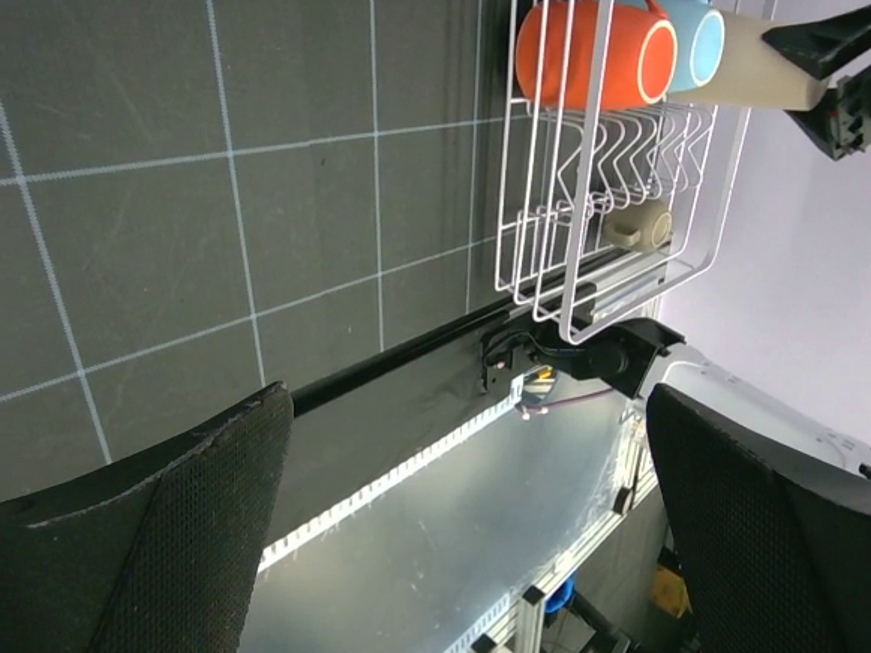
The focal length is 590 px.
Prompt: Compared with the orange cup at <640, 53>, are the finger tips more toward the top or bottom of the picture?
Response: bottom

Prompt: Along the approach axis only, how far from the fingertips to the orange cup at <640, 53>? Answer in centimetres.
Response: 32.3

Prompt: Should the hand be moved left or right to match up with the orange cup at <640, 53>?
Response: right

